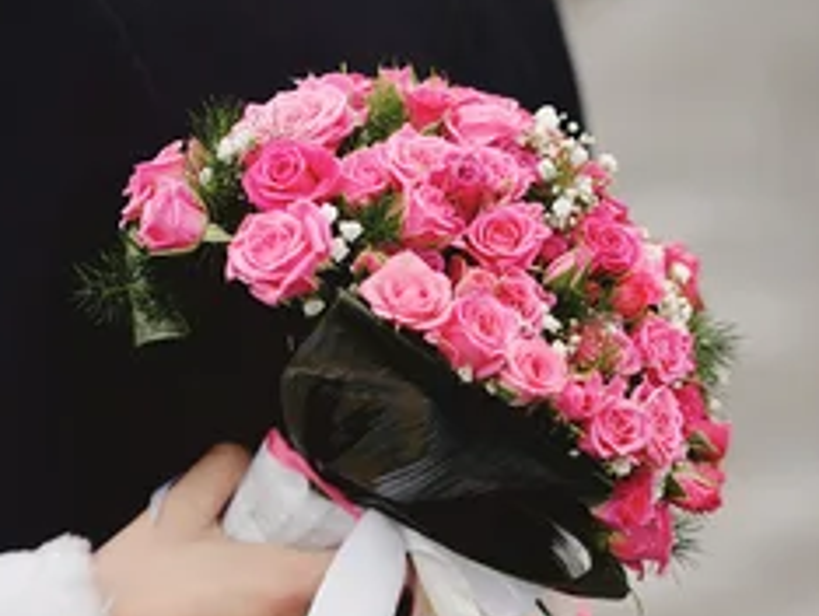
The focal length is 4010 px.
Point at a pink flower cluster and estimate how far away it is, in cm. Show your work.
Location: (470, 267)
Endpoints: (239, 127), (729, 435)
Size in the image = √((729 - 239)² + (435 - 127)²) = 579 px
Actual size ≈ 17.9 cm
Depth = focal length × actual size / size in the image = 4010 × 17.9 / 579 = 124.0 cm
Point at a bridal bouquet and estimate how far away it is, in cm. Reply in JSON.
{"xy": [446, 488], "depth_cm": 123.1}
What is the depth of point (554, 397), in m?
1.234
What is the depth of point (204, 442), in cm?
129.6
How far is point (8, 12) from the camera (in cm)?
122.0
